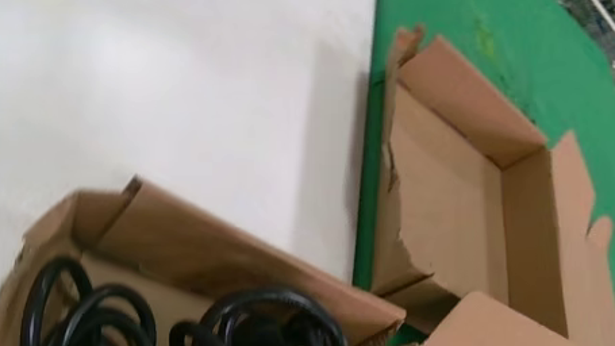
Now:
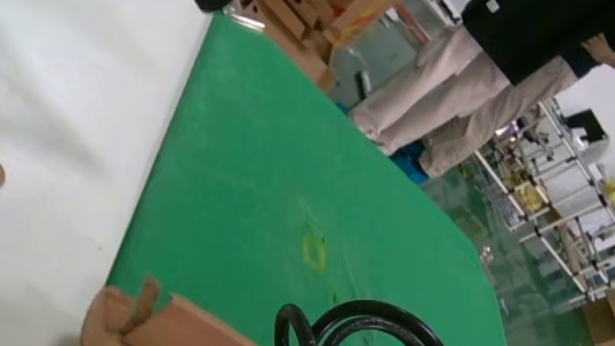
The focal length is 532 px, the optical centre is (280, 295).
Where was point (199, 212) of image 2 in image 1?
[411, 5]
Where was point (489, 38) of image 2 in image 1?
out of view
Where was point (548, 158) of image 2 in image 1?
out of view
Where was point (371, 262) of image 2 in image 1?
[524, 58]
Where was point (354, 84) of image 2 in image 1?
out of view
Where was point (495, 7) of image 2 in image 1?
out of view
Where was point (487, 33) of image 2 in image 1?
out of view
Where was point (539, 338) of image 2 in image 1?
out of view
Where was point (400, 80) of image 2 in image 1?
out of view
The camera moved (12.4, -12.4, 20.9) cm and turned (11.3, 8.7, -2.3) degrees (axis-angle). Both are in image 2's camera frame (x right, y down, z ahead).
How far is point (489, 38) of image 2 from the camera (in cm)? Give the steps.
In image 1: out of view, so can't triangulate
Depth by eye ≈ 194.4 cm
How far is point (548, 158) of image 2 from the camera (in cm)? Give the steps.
In image 1: out of view, so can't triangulate
Depth by eye ≈ 437.0 cm
